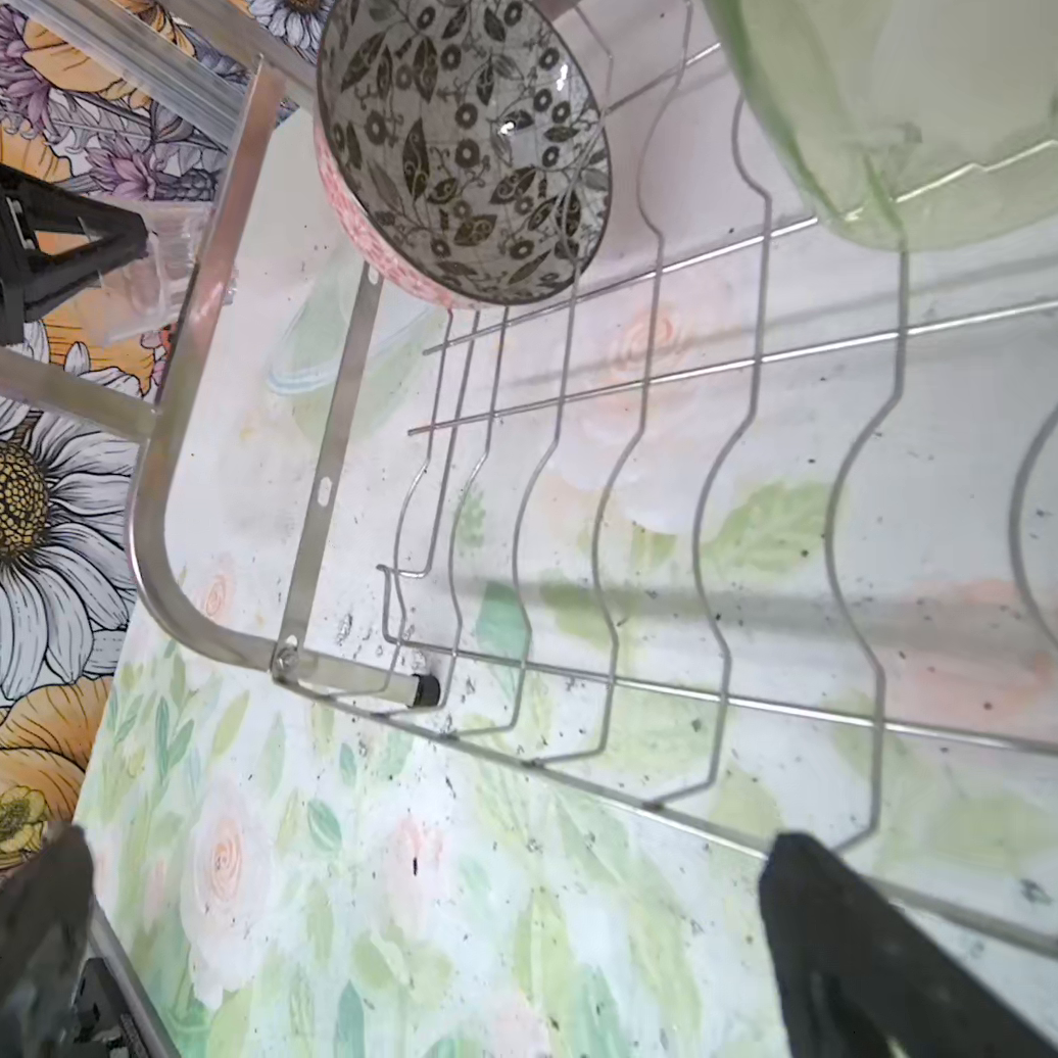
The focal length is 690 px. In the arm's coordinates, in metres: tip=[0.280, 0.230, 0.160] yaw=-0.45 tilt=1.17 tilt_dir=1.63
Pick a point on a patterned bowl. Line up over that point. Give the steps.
Patterned bowl: at (458, 106)
Going straight down, the gripper lands at: (845, 860)
Error right in the image: about -0.048 m
Error up in the image: about 0.256 m
Image right, in the arm's axes = (cos(yaw), sin(yaw)) = (cos(-0.45), sin(-0.45)) = (0.900, -0.435)
Image up, in the arm's axes = (-sin(yaw), cos(yaw)) = (0.435, 0.900)
Move = error right * image right + error up * image up = -0.048 * (0.900, -0.435) + 0.256 * (0.435, 0.900) = (0.068, 0.251) m
New position = tip + move = (0.280, 0.230) + (0.068, 0.251) = (0.348, 0.481) m
Distance to move = sqrt(0.068^2 + 0.251^2) = 0.260 m
Lined up before the move (within 0.02 m)? 0.260 >= 0.02, so no
